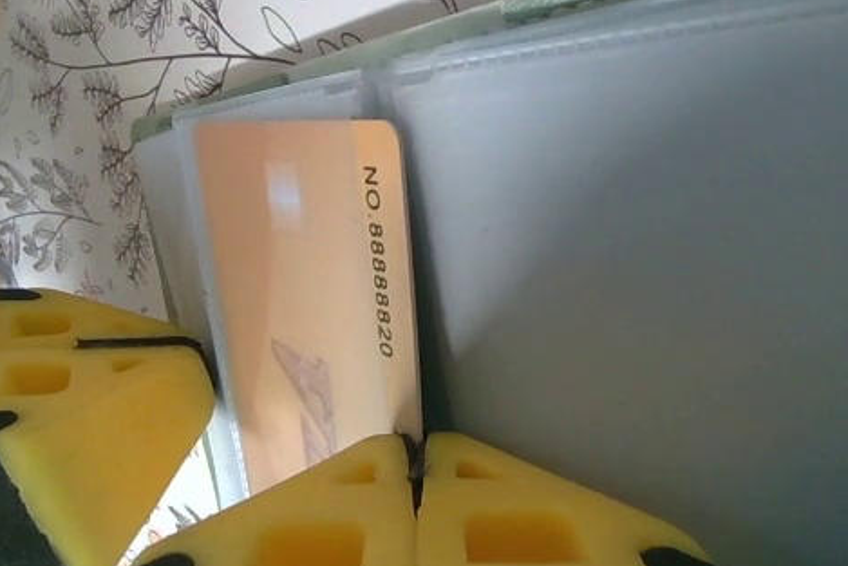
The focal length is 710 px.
| the tan-orange credit card at (302, 198) depth estimate | 4.1in |
| wrist-cam gripper alignment to the tan-orange credit card at (302, 198) | left: 0.6in and up: 1.1in |
